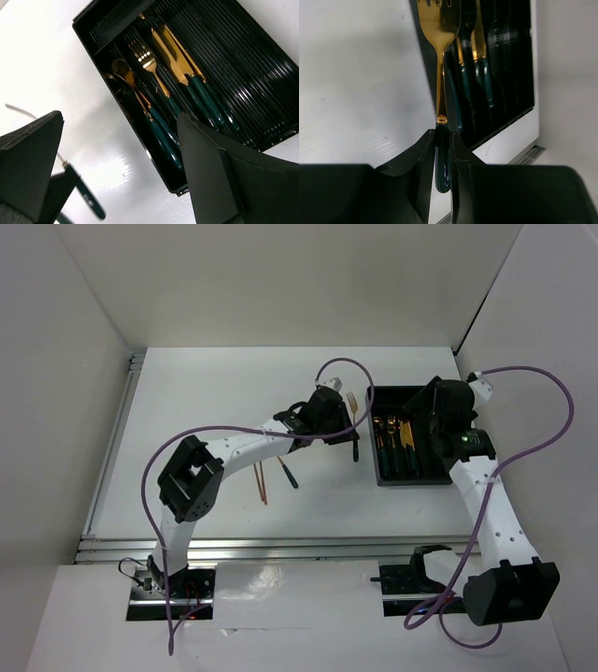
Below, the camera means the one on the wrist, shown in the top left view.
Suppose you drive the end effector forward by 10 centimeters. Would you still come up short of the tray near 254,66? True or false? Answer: true
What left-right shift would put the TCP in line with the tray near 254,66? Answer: 17.9 centimeters right
